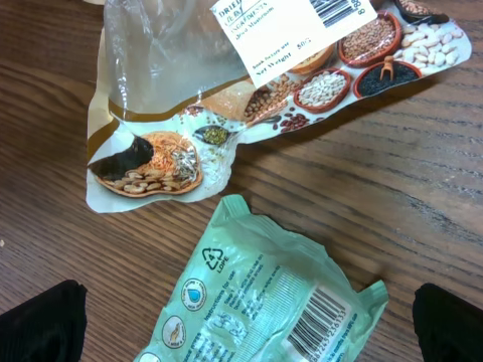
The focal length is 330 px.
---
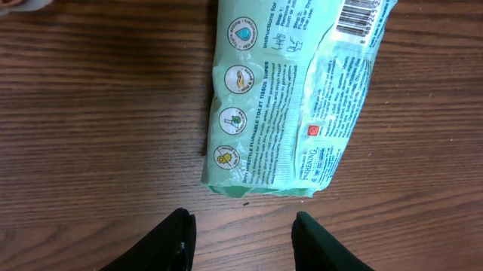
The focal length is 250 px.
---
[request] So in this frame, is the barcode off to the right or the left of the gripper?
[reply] Right
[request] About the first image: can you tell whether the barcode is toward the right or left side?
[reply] Right
